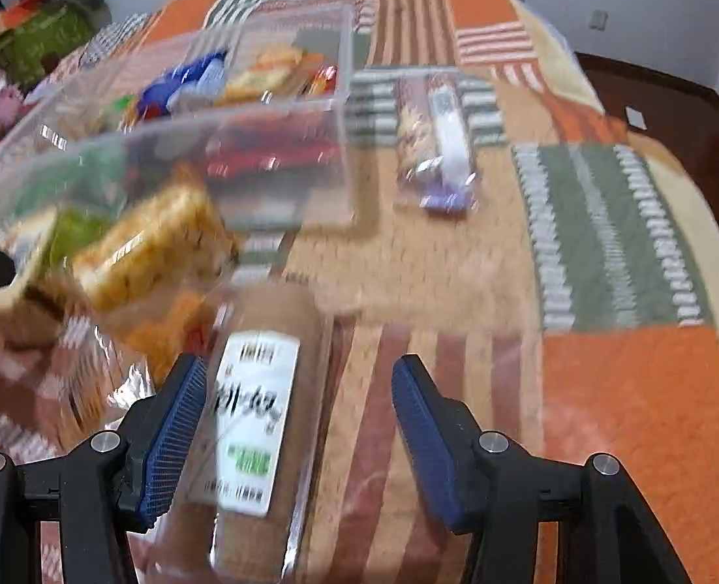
Estimate the distance from the camera to pixel (273, 525). In meters, please. No need to be exact. Answer in JSON.
Answer:
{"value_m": 0.10}
Is pixel (550, 128) farther from the camera than the white label @ (256, 421)? Answer in JSON.
Answer:
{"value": true}
Depth to pixel (374, 355), please. In meters, please. No need to be exact. Answer in JSON.
Answer:
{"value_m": 0.16}
Determine whether pixel (122, 17) or pixel (211, 69) is closer to the camera. Answer in JSON.
Answer:
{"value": "pixel (211, 69)"}
does pixel (438, 482) sit closer to the lens than pixel (601, 156) does
Answer in JSON.
Answer:
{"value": true}
How much is the distance from pixel (273, 525) to the white label @ (256, 421) (meters)? No need to be exact. Answer in JSON.
Answer:
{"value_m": 0.03}
